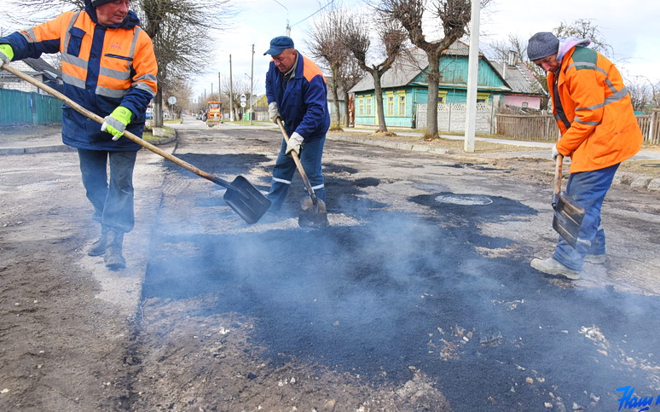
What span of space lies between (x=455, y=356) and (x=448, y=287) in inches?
32.0

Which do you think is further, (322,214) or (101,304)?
(322,214)

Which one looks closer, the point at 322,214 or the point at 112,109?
the point at 112,109

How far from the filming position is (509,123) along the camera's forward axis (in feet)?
70.5

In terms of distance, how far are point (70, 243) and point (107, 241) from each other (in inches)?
16.8

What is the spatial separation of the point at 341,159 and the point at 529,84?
3343cm

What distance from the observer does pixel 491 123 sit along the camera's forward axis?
2503cm

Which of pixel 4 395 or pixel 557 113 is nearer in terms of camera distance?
pixel 4 395

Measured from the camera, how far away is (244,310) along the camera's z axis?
8.45 feet

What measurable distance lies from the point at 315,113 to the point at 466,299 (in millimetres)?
2137

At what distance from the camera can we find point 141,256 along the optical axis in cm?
334

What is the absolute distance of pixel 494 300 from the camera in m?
2.71

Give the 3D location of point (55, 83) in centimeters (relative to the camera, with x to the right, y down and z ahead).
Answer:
(-1649, -740, 2744)

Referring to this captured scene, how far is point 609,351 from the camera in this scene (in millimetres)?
2163

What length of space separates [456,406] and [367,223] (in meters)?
2.84

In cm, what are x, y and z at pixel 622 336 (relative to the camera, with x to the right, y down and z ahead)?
(151, 67, 229)

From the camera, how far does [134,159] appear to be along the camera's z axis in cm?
331

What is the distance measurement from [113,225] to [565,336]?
292 cm

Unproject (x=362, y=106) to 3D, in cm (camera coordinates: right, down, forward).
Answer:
(294, -889, 3982)

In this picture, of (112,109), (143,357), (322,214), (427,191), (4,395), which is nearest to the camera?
(4,395)

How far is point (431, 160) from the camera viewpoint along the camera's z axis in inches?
452

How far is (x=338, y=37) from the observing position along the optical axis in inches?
1055

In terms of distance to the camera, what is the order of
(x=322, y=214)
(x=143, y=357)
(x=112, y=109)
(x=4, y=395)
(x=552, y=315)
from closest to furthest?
1. (x=4, y=395)
2. (x=143, y=357)
3. (x=552, y=315)
4. (x=112, y=109)
5. (x=322, y=214)
